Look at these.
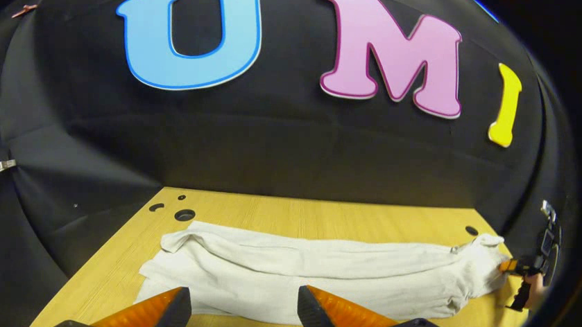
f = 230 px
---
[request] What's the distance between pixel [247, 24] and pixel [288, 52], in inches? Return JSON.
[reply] {"answer_in": 3.9}
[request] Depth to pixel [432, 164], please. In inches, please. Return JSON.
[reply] {"answer_in": 20.3}
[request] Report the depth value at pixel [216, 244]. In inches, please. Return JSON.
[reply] {"answer_in": 13.6}
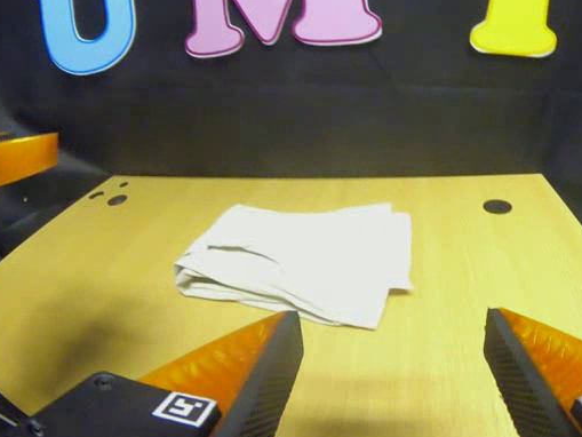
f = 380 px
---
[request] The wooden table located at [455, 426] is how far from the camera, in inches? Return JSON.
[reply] {"answer_in": 11.0}
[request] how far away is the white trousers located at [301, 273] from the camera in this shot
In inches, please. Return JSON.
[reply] {"answer_in": 19.7}
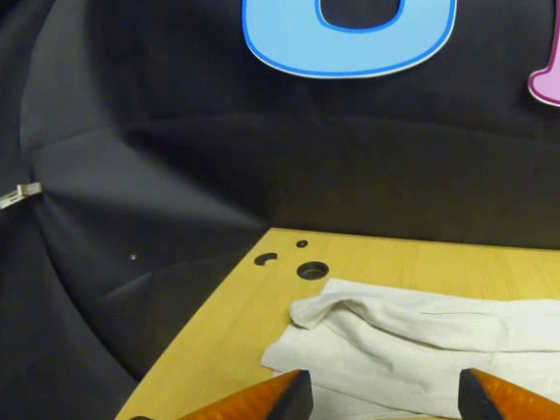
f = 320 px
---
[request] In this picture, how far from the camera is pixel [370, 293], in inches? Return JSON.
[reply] {"answer_in": 17.1}
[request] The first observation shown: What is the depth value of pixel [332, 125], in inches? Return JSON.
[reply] {"answer_in": 18.3}
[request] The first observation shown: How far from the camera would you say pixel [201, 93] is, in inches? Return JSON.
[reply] {"answer_in": 16.1}
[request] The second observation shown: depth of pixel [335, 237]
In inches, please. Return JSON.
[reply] {"answer_in": 21.3}
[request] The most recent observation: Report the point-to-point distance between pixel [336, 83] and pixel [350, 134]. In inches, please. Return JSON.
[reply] {"answer_in": 3.6}
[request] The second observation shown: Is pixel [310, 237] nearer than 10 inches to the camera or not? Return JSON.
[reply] {"answer": false}
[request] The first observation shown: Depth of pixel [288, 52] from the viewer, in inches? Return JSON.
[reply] {"answer_in": 14.7}
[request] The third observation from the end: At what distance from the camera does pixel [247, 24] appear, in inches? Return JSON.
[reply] {"answer_in": 13.1}
